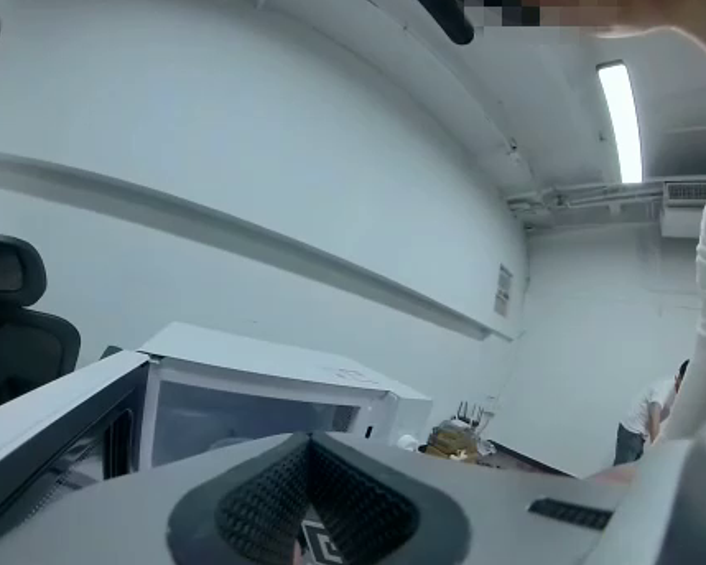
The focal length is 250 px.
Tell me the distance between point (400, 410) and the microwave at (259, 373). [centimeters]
Close to 21.8 cm.
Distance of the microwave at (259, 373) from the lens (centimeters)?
Roughly 26.6 cm from the viewpoint.
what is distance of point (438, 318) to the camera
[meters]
2.278 m or so.
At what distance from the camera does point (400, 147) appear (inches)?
Close to 71.0 in.
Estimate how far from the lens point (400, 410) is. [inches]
It's 13.5 in away.
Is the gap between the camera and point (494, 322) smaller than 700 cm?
yep
